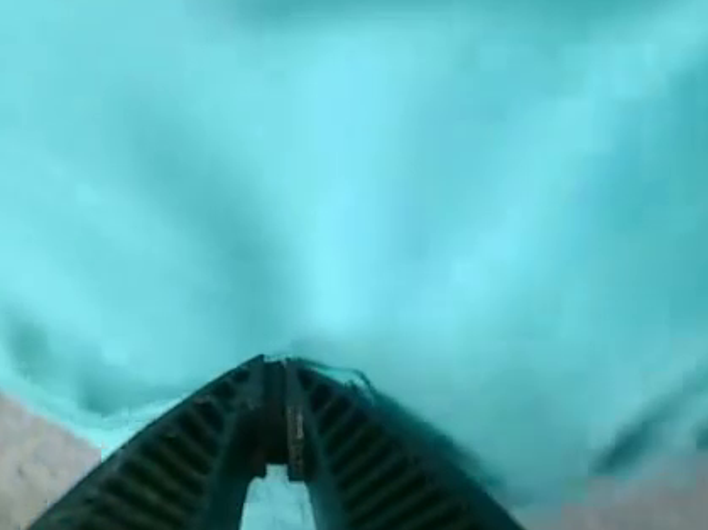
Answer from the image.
Query: Is pixel (343, 461) or is pixel (156, 154) the farther one from the camera?
Result: pixel (156, 154)
Query: Is pixel (325, 449) or is pixel (21, 515) the farther one from the camera?
Result: pixel (21, 515)
Query: What's the range from the camera to pixel (122, 29), in inches? A rough figure will do. Number only.
Result: 4
Query: What's the range from the camera to pixel (119, 154), in inches? A rough figure will do. Number only.
Result: 5
Query: Give the depth of pixel (124, 32) relative to the camera. Use inches. A rough figure will do. Number only.
Result: 4
Query: how far is it pixel (122, 29) to pixel (325, 449)
Use inches. A rough figure will do. Number only.
Result: 3
